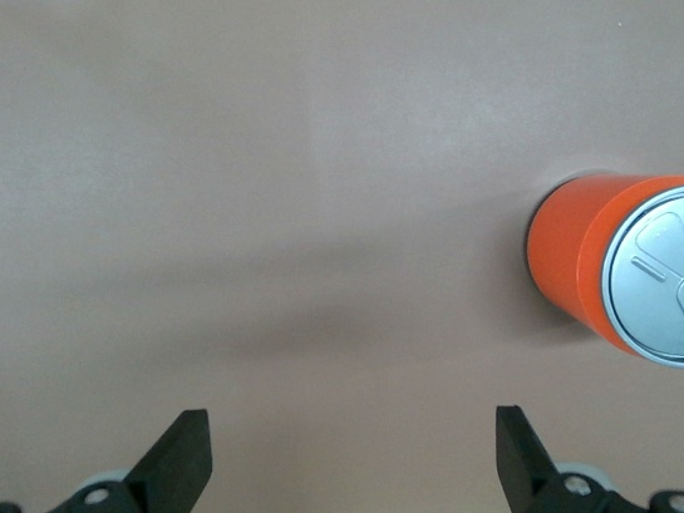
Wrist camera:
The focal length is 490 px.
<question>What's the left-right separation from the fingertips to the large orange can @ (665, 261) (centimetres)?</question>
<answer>right 25.8</answer>
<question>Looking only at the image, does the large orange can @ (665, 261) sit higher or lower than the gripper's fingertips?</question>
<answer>higher</answer>
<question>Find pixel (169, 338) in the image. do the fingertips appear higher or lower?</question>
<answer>lower</answer>
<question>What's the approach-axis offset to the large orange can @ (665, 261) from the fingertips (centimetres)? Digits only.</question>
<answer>25.9</answer>
